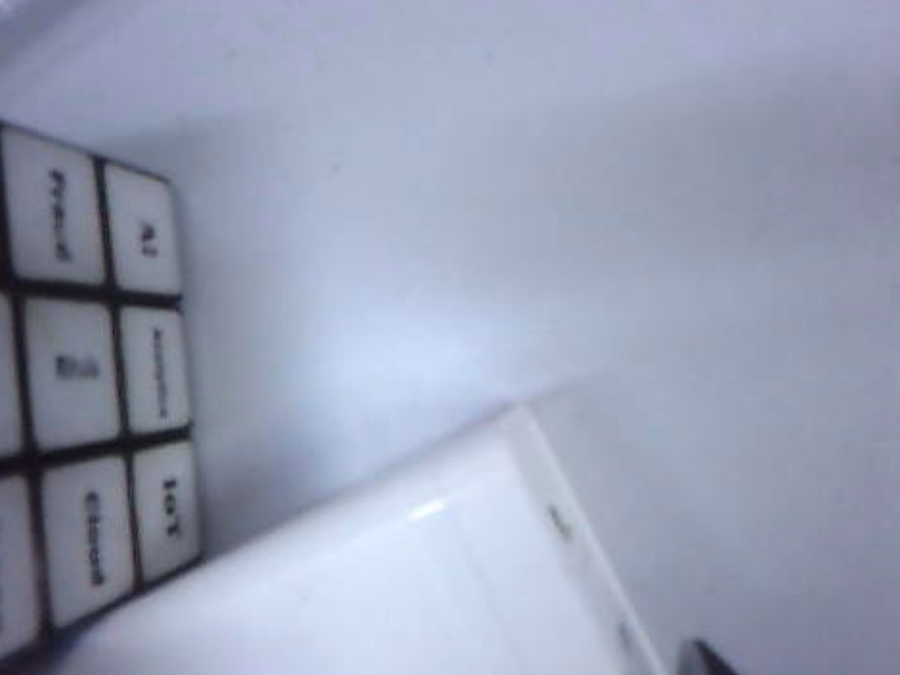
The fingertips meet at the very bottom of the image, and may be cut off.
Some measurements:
Q: What is the separation between the fingertips and the cube in inches?
A: 2 inches
